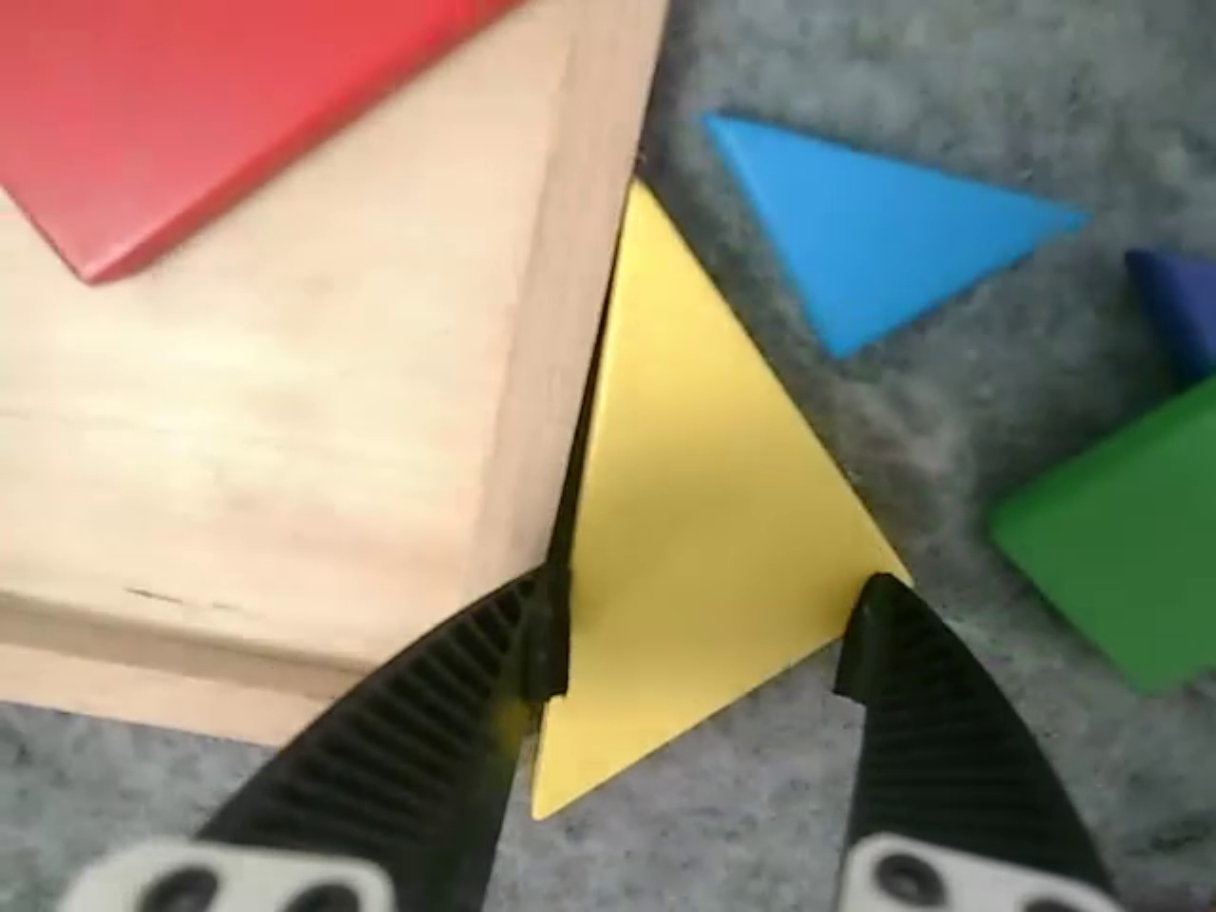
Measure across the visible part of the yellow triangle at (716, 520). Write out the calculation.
Physical span ≈ 4.4 cm
Edge pixels: (581, 499), (892, 549)
Apparent span = √((892 − 581)² + (549 − 499)²) = 315 px
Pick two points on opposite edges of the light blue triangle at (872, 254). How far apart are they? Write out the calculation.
Physical span ≈ 2.4 cm
Edge pixels: (846, 354), (898, 162)
Apparent span = √((898 − 846)² + (354 − 162)²) = 199 px
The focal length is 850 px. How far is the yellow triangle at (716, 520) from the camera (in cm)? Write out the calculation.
Depth = focal length × physical span / apparent span = 850 × 4.4 / 315 = 11.9 cm
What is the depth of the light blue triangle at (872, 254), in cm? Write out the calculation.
Depth = focal length × physical span / apparent span = 850 × 2.4 / 199 = 10.3 cm
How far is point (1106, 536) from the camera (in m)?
0.11
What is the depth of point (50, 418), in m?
0.12
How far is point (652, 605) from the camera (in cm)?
12.1
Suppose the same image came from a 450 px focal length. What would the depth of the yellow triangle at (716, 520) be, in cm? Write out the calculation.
Depth = focal length × physical span / apparent span = 450 × 4.4 / 315 = 6.3 cm
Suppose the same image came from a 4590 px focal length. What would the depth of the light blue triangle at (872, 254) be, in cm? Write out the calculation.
Depth = focal length × physical span / apparent span = 4590 × 2.4 / 199 = 55.4 cm
